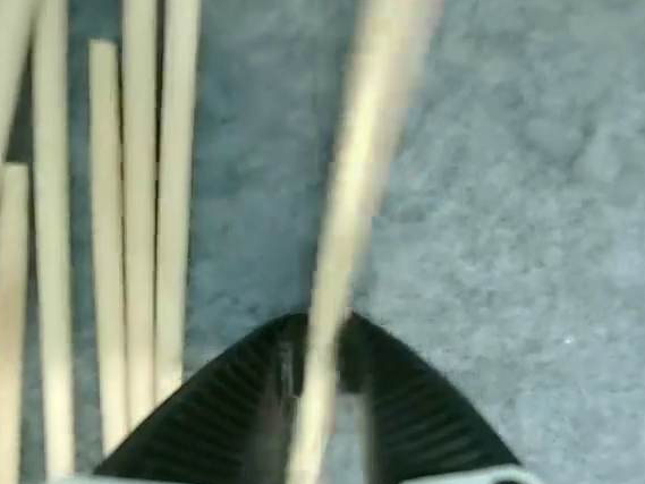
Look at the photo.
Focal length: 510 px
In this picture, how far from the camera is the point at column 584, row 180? ~13.3 cm
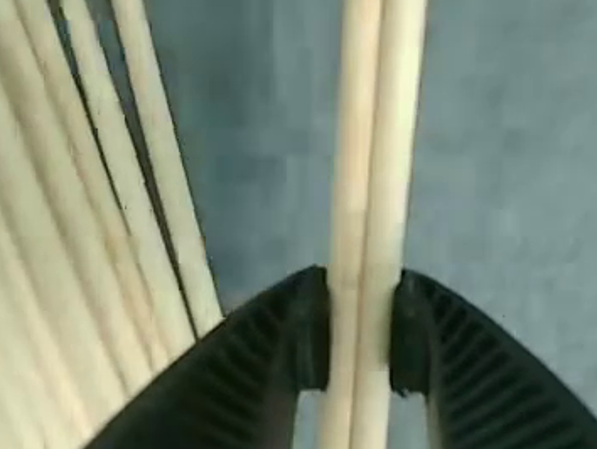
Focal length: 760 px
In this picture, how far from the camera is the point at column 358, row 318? ~12.9 cm
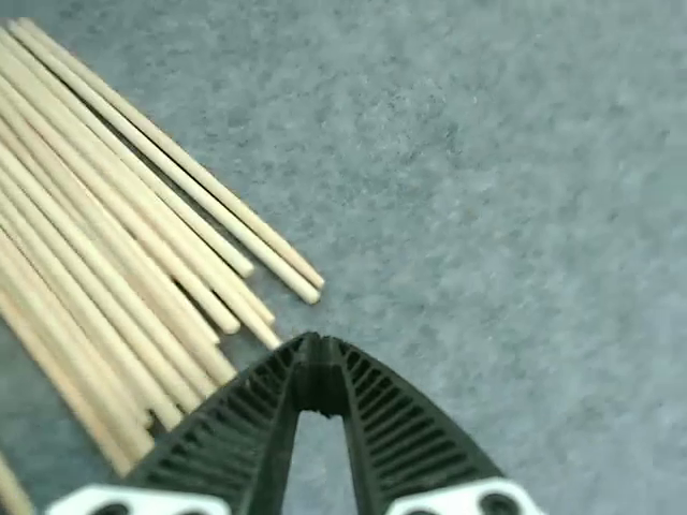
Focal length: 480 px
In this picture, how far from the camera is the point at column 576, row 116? ~25.4 cm
